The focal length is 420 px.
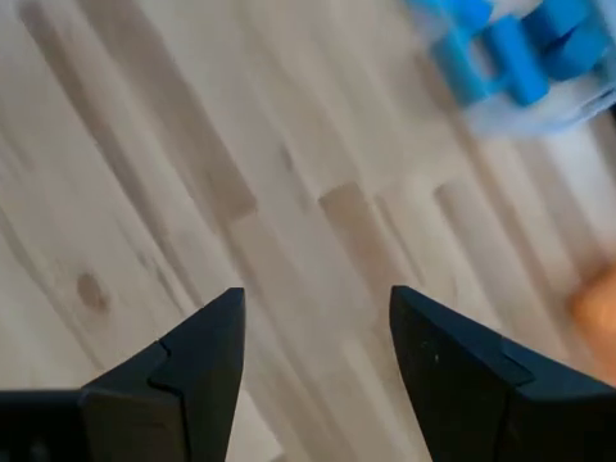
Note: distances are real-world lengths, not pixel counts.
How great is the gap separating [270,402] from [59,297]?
192mm

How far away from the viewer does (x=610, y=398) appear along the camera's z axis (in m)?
0.04

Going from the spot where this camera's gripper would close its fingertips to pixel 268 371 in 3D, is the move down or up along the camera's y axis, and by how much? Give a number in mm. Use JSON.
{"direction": "down", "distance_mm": 100}

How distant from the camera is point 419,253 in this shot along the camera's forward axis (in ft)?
1.21

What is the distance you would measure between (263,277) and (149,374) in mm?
286

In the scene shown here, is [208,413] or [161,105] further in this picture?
[161,105]

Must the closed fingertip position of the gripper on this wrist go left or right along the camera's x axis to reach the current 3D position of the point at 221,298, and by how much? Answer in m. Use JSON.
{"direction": "left", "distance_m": 0.025}

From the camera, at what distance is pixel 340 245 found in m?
0.36

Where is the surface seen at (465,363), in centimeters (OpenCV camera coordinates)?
(2.6, 2.2, 7.2)

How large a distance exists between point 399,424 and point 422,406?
0.32m

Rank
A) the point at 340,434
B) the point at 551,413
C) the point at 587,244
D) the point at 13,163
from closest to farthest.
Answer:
the point at 551,413 → the point at 13,163 → the point at 340,434 → the point at 587,244

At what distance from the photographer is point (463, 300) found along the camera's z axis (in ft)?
1.24

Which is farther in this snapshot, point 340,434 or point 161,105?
point 340,434

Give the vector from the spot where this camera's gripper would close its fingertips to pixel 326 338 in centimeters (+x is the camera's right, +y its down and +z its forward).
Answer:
(1.1, 7.3, 24.8)

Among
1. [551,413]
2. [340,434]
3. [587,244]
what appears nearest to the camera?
[551,413]

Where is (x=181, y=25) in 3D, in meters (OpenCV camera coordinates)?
(-0.102, -0.166, 0.330)

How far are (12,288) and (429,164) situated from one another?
357mm

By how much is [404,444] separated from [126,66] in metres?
0.40

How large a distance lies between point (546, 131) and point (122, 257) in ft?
1.26

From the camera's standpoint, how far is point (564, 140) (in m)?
0.39

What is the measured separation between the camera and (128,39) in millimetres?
323

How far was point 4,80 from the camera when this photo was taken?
0.31 metres

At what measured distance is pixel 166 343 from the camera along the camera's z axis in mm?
73

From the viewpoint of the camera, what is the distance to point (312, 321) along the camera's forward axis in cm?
35.5

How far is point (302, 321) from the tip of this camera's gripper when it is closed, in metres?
0.25

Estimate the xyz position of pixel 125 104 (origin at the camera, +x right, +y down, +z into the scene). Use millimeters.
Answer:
(-146, -101, 324)

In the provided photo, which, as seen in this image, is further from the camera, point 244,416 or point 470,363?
point 244,416
